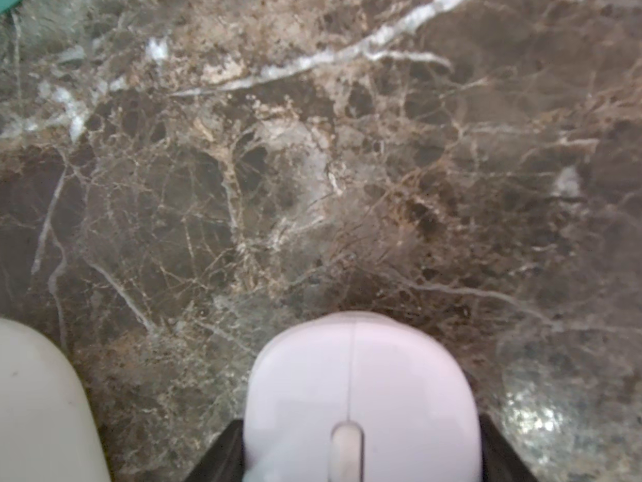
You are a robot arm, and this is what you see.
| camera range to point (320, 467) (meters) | 0.076 |
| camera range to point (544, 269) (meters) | 0.097 |
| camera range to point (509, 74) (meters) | 0.096 |
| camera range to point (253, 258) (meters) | 0.125 |
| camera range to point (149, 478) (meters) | 0.147 |
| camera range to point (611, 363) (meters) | 0.094 |
